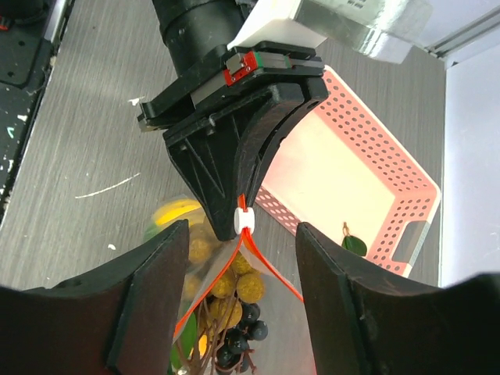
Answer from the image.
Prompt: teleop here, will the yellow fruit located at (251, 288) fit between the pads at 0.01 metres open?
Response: no

